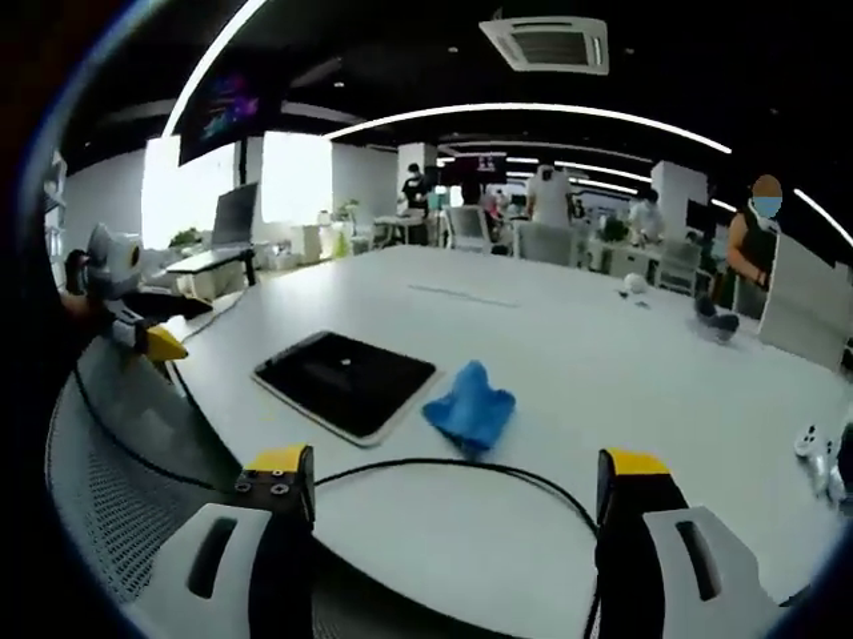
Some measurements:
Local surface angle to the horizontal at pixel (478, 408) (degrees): 21
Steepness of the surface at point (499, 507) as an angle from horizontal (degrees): 0
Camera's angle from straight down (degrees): 66
